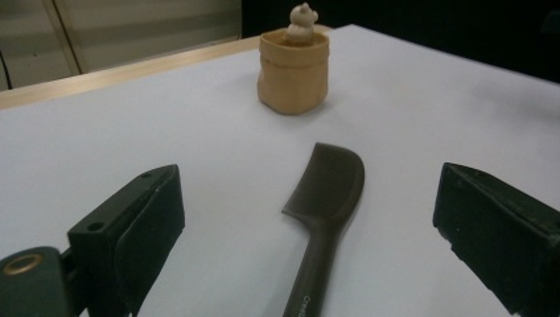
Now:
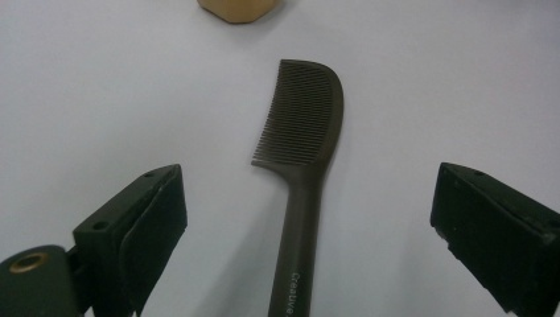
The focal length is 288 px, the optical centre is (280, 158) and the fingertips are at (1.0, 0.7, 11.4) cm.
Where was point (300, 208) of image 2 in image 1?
[317, 249]
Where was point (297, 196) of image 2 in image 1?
[316, 240]
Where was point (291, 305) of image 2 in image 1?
out of view
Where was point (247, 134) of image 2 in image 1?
[281, 191]
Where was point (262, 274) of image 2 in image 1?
[275, 302]
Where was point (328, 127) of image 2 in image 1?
[349, 193]
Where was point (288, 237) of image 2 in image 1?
[304, 269]
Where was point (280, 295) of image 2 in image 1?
[290, 312]
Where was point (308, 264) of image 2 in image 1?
[319, 291]
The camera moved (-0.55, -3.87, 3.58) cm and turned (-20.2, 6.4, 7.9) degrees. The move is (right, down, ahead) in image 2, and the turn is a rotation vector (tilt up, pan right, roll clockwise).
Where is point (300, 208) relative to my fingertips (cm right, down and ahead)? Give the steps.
Match in image 1: (317, 249)
Lens distortion: small
Without the rotation = (317, 249) rotated by (20.2, -6.4, -7.9) degrees = (288, 141)
Disparity in y = 141 − 208 = -67 px
Pixels from centre = 141 − 158 = -17 px
Depth = (focal length × move down − pixels from centre × move ahead) / disparity = (288 × (-3.87) − (-17) × 3.58) / (-67) = (-1114.56 − (-60.86)) / (-67) = -1053.7 / (-67) = 15.7 cm
Right of the camera = (x − centre x) × depth / focal length = (300 − 280) × 15.7 / 288 = 1.1 cm
Down from the camera = (y − centre y) × depth / focal length = (208 − 158) × 15.7 / 288 = 2.7 cm
Offset = (right, down, depth) − fingertips = (1.1, 2.7, 15.7) − (1.0, 0.7, 11.4) = (0.1, 2.0, 4.3) cm
Would the fingertips close on that exact spot? no
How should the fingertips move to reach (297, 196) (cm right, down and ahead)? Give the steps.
Match in image 1: (316, 240)
Lens distortion: small
Without the rotation = (316, 240) rotated by (20.2, -6.4, -7.9) degrees = (286, 133)
Disparity in y = 133 − 196 = -63 px
Pixels from centre = 133 − 158 = -25 px
Depth = (focal length × move down − pixels from centre × move ahead) / disparity = (288 × (-3.87) − (-25) × 3.58) / (-63) = (-1114.56 − (-89.5)) / (-63) = -1025.06 / (-63) = 16.3 cm
Right of the camera = (x − centre x) × depth / focal length = (297 − 280) × 16.3 / 288 = 1.0 cm
Down from the camera = (y − centre y) × depth / focal length = (196 − 158) × 16.3 / 288 = 2.2 cm
Offset = (right, down, depth) − fingertips = (1.0, 2.2, 16.3) − (1.0, 0.7, 11.4) = (0.0, 1.5, 4.9) cm
Would the fingertips close on that exact spot? no
